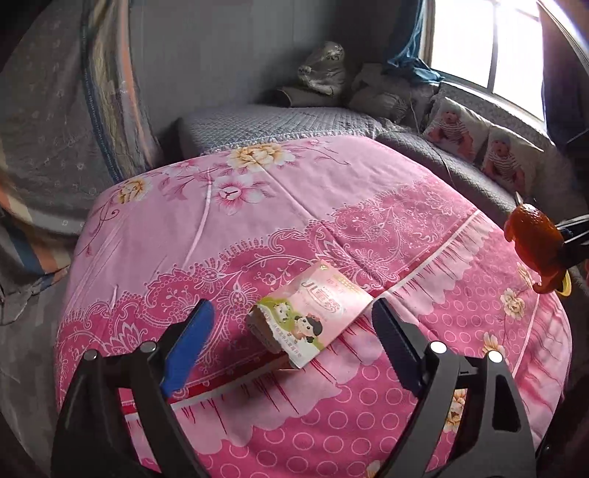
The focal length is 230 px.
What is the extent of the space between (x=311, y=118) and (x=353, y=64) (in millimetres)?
1113

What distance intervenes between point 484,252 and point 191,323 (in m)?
0.363

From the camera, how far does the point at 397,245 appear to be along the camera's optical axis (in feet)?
0.858

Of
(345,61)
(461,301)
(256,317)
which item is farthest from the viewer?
(345,61)

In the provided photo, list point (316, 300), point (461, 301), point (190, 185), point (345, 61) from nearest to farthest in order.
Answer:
point (316, 300) < point (461, 301) < point (190, 185) < point (345, 61)

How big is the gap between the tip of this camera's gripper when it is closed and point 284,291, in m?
0.050

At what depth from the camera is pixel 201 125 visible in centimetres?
104.6

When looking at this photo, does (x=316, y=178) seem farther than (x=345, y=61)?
No

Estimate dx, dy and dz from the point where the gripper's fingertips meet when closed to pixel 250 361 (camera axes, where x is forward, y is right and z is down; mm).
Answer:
(28, -35, 62)

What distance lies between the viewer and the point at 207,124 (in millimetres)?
1066

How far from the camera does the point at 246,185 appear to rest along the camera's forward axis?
13.43 inches

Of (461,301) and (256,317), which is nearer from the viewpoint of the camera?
(256,317)

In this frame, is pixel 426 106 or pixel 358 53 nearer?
pixel 426 106

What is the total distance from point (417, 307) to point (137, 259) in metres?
0.314

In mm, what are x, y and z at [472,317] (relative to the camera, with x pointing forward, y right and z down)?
(180, 195, 86)

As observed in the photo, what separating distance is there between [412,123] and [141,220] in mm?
1710

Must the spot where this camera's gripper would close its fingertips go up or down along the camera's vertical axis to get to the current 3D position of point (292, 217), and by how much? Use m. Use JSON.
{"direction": "up", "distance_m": 0.062}

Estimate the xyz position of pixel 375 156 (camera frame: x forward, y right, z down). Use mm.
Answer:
(441, 174, -176)

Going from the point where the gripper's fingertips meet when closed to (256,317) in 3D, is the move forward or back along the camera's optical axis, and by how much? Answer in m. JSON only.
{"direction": "forward", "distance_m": 0.022}

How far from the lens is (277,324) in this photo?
0.151 meters

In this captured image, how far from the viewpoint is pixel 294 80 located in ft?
5.362

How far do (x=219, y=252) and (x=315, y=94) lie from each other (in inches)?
69.08

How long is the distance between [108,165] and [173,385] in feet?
4.185

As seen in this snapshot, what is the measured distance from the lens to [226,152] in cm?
43.4

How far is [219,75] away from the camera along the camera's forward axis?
129.5 centimetres

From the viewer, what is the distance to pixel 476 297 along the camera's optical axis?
7.80 inches

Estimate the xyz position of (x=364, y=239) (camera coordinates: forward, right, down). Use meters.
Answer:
(0.268, 0.086, 0.000)
